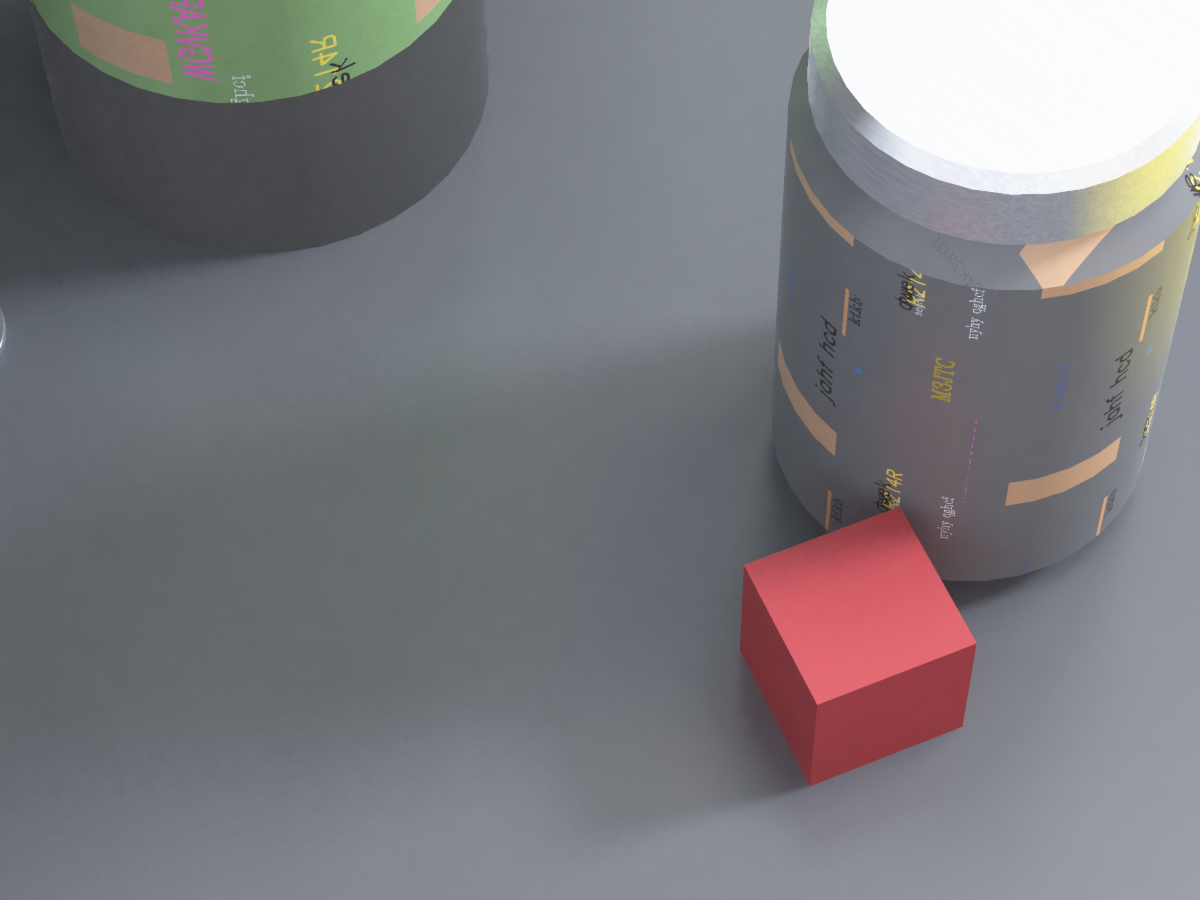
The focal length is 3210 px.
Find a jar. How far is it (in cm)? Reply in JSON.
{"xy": [983, 265], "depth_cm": 43.4}
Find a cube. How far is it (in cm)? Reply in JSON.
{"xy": [855, 645], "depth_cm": 47.0}
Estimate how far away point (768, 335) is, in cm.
53.2
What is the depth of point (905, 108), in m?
0.426
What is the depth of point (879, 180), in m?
0.430
